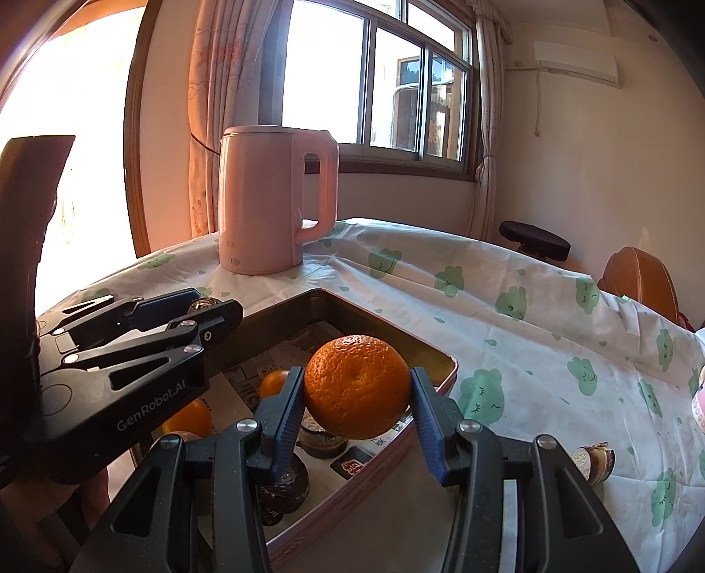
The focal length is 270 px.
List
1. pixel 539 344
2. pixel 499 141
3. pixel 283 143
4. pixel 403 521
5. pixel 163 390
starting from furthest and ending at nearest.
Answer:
pixel 499 141 > pixel 283 143 > pixel 539 344 > pixel 403 521 > pixel 163 390

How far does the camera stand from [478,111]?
5.374ft

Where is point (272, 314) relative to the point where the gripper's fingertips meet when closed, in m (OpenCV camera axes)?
(-0.072, -0.028, 0.094)

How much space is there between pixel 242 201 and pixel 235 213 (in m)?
0.021

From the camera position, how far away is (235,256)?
0.365m

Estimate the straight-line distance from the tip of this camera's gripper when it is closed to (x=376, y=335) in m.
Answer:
0.096

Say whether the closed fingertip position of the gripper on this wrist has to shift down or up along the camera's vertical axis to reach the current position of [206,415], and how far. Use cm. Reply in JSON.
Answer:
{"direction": "down", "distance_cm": 3.6}

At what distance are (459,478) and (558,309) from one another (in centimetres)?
32.8

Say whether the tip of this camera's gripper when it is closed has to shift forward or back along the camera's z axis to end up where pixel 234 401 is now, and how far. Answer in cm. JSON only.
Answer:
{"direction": "forward", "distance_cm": 5.4}

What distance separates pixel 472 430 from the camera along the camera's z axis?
7.0 cm

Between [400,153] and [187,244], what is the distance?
4.817 ft

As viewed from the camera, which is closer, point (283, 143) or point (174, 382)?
point (174, 382)

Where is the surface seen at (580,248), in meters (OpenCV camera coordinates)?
(1.893, -0.466, 1.653)

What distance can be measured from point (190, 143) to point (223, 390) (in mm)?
957

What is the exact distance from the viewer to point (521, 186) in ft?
6.211

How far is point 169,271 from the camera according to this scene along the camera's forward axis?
0.342 metres

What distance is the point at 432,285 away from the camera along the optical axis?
0.338 meters

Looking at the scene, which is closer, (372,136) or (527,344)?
(527,344)

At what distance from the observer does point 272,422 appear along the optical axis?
0.078 metres

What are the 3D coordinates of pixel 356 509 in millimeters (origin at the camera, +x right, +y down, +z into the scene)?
(1, 118, 123)

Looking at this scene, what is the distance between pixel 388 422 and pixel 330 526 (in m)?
0.078

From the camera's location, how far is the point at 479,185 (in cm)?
194.1

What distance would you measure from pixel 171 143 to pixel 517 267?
1.075m

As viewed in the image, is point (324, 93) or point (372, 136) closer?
point (324, 93)

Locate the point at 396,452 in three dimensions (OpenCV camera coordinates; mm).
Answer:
(22, 79, 128)

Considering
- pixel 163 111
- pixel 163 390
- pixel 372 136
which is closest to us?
pixel 163 390

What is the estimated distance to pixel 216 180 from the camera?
777 mm
